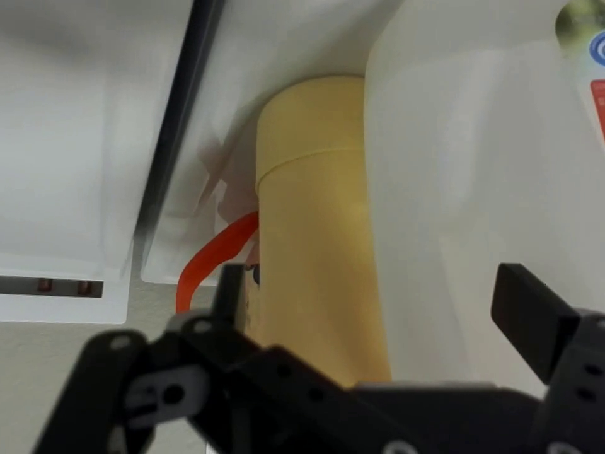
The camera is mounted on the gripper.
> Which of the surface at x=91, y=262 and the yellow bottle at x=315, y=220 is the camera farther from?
The surface at x=91, y=262 lies farther out.
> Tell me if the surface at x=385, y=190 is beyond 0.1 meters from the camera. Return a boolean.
true
